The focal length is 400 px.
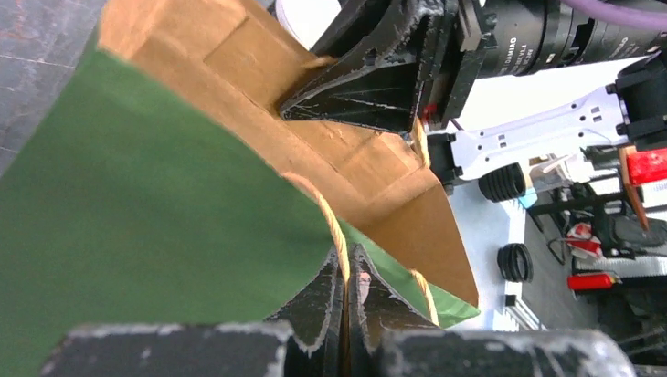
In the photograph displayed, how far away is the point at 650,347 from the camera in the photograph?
12.866 feet

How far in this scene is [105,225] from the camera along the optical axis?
15.3 centimetres

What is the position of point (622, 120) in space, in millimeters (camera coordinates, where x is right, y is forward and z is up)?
(315, 415, 75)

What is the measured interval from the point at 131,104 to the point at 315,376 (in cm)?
11.6

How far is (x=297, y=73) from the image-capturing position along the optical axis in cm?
22.9

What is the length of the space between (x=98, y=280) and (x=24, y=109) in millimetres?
249

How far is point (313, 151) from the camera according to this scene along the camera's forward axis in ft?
0.907

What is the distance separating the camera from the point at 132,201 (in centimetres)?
14.8

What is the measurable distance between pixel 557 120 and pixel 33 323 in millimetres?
504

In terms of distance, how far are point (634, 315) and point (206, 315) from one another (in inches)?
211.83

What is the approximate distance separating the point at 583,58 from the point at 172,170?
0.661 ft

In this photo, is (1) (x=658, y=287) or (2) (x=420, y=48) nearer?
(2) (x=420, y=48)

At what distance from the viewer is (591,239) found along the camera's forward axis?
383.5 centimetres

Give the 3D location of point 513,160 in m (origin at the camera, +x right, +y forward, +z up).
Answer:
(0.232, 0.499, 0.037)

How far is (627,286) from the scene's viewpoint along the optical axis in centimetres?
392.3

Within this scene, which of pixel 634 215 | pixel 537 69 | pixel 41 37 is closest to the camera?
pixel 537 69

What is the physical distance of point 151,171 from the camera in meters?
0.143

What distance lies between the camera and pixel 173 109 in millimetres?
133

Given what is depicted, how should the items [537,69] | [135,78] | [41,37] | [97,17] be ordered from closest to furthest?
[135,78] < [537,69] < [41,37] < [97,17]

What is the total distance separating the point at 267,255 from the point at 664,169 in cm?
353.8

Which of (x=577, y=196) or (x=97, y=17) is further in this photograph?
(x=577, y=196)

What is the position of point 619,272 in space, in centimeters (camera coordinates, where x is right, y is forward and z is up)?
(297.8, 391.6, -87.2)

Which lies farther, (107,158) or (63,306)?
(63,306)
